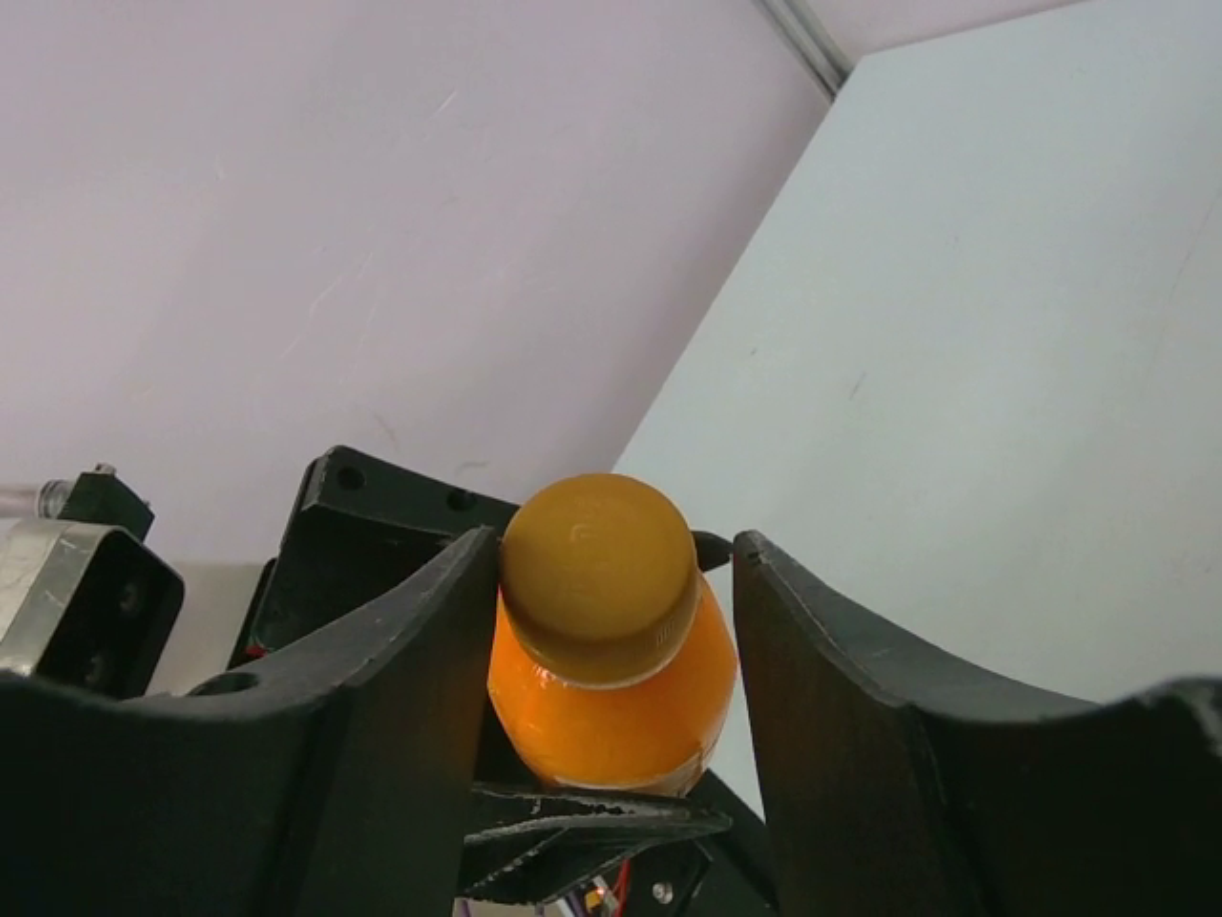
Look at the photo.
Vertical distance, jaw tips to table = 0.358 m
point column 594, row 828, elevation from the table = 0.307 m
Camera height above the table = 0.447 m
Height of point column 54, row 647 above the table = 0.426 m
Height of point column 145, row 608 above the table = 0.409 m
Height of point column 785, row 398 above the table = 0.000 m
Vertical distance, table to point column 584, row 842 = 0.302 m
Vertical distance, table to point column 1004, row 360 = 0.000 m
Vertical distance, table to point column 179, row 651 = 0.396 m
